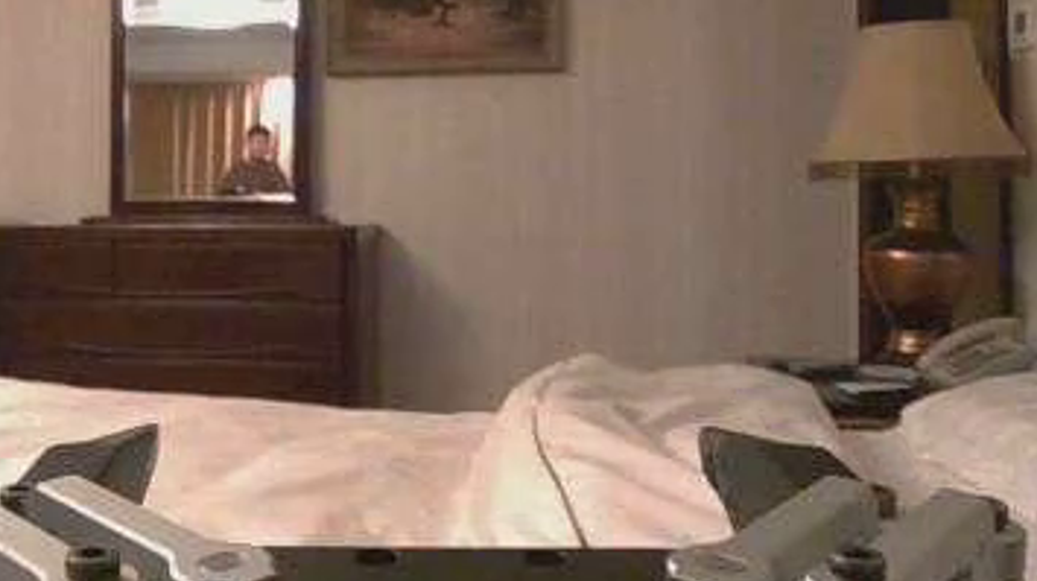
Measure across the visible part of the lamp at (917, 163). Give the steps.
Real size ≈ 55.5 cm
Edges: (865, 26), (965, 288)
Size in pixels = √((965 − 865)² + (288 − 26)²) = 280 px
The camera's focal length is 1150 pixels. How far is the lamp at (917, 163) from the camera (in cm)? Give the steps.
Depth = focal length × real size / size in pixels = 1150 × 55.5 / 280 = 227.9 cm
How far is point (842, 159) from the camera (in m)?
2.275
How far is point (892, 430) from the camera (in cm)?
172.8
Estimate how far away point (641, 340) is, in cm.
352.2
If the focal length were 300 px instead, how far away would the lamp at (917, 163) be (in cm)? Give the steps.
Depth = focal length × real size / size in pixels = 300 × 55.5 / 280 = 59.5 cm
